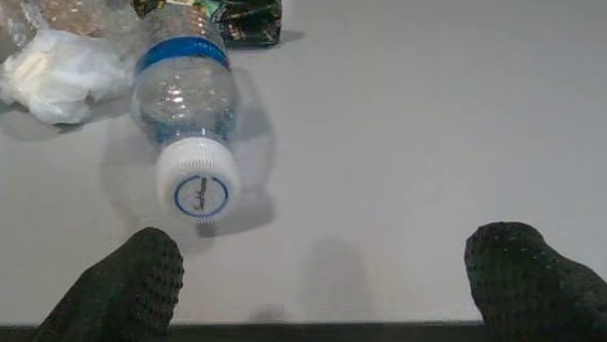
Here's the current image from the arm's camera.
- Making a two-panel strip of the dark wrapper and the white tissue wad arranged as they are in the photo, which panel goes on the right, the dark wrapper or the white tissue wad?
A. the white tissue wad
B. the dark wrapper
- B.
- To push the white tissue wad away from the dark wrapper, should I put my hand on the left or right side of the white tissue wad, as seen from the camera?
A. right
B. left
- A.
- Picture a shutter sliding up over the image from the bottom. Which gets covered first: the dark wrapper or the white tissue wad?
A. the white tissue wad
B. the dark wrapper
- A.
